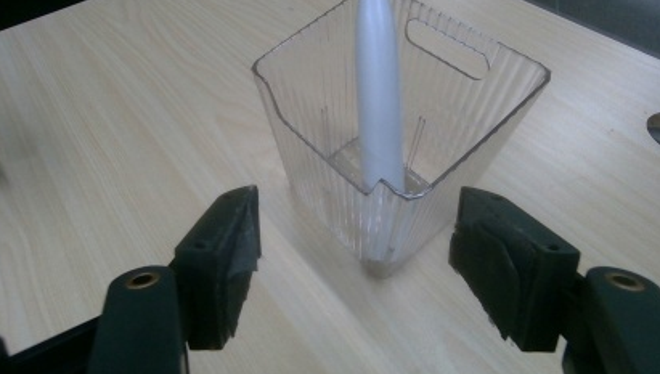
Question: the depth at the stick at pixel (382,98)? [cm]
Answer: 17.8 centimetres

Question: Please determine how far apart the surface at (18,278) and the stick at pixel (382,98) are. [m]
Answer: 0.261 metres

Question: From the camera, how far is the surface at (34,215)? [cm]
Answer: 25.4 centimetres

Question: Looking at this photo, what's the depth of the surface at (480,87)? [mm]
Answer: 180 millimetres

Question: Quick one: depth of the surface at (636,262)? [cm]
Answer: 22.5 centimetres

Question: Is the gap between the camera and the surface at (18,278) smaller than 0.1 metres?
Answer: no

